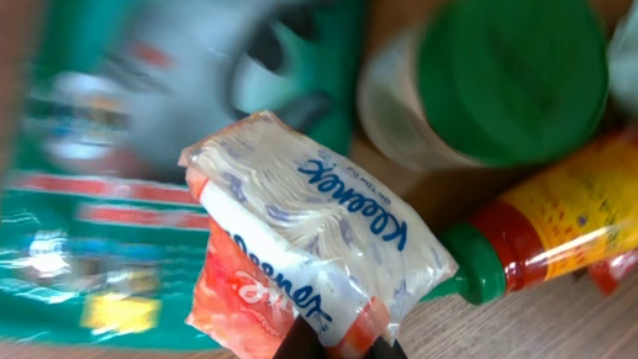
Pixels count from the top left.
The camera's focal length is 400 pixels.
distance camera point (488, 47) about 12.5 cm
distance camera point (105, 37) about 15.9 cm
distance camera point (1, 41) about 16.3 cm
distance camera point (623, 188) about 18.0 cm
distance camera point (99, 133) about 15.7 cm
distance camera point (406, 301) about 7.4 cm
